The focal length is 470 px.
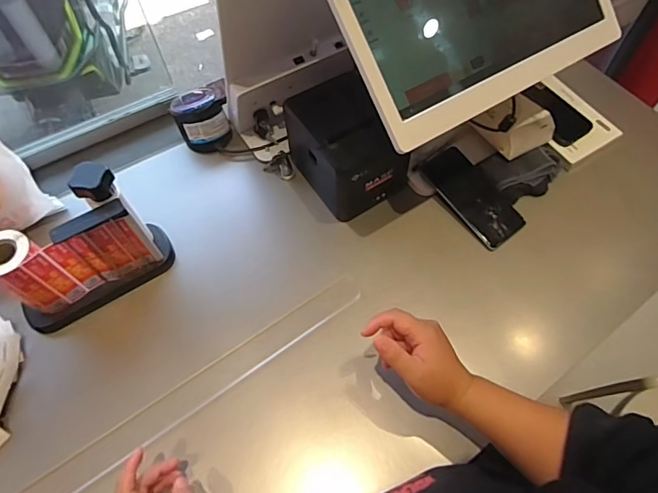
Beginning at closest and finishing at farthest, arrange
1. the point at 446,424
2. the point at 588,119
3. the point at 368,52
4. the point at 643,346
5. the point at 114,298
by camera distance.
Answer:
the point at 368,52 → the point at 446,424 → the point at 114,298 → the point at 588,119 → the point at 643,346

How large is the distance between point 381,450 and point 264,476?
0.424 feet

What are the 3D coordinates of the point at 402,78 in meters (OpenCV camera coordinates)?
(0.084, -0.189, 0.498)

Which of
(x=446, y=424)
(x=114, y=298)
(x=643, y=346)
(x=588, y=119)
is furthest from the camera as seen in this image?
(x=643, y=346)

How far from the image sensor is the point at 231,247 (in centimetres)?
74.9

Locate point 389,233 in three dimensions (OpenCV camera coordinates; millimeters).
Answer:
(91, -22, 677)

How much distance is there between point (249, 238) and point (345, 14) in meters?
0.40

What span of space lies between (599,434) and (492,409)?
0.298 feet

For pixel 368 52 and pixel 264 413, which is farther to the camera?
pixel 264 413

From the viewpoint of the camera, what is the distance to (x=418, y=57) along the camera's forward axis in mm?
502

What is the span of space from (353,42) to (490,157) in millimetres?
326

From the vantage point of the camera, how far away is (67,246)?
54.7cm

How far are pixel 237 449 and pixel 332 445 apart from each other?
10.4 cm

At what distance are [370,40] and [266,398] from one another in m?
0.43

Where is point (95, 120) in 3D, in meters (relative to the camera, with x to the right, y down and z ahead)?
(-0.363, -0.201, 0.743)

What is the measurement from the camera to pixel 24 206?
0.65 meters

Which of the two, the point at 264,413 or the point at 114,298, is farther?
the point at 114,298

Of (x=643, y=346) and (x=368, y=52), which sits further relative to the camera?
(x=643, y=346)

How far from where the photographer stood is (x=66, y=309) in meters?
0.62

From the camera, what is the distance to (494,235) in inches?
25.89

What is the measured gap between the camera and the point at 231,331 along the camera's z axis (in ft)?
2.27

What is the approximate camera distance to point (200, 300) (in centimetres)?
71.0

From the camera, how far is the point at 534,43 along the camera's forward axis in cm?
55.1
